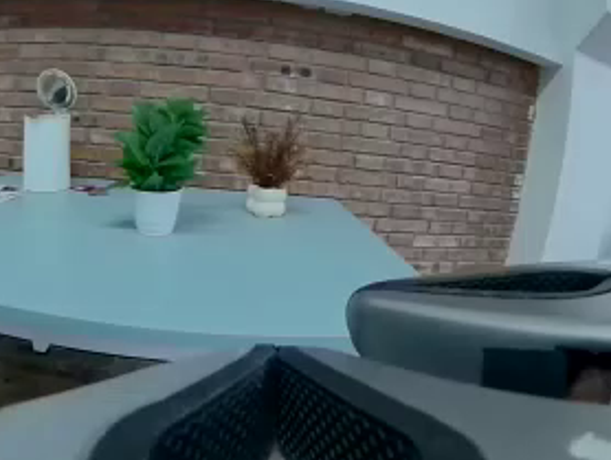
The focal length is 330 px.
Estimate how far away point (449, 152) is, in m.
1.178
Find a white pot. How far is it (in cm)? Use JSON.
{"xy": [159, 212], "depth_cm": 62.1}
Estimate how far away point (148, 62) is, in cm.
101.7
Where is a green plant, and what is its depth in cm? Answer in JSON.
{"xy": [163, 144], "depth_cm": 58.2}
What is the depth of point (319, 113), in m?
1.104
